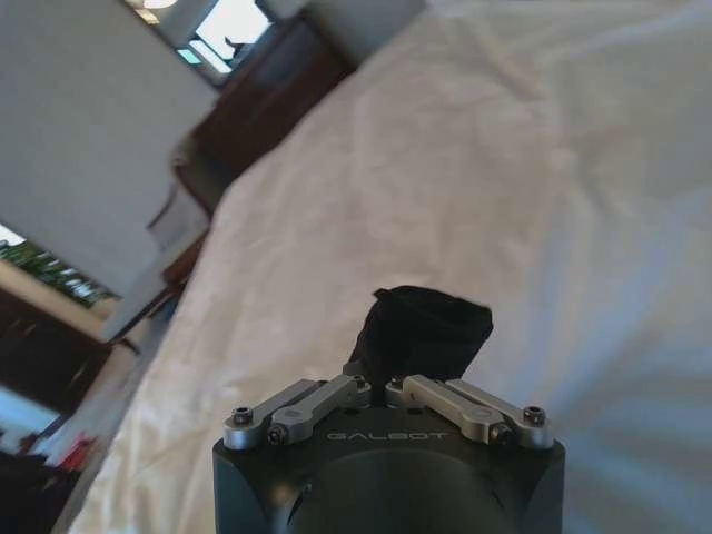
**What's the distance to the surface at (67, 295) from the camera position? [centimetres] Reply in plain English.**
Looking through the camera, the surface at (67, 295) is about 515.8 centimetres away.

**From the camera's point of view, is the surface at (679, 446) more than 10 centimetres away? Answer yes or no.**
Yes.

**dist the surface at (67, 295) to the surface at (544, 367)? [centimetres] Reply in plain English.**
A straight line from the surface at (67, 295) to the surface at (544, 367) would be 600.1 centimetres long.

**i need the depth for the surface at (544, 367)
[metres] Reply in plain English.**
The surface at (544, 367) lies at roughly 0.292 metres from the camera.

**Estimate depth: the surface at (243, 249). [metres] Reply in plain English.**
The distance between the lens and the surface at (243, 249) is 0.977 metres.

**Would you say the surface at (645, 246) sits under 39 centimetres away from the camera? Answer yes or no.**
Yes.

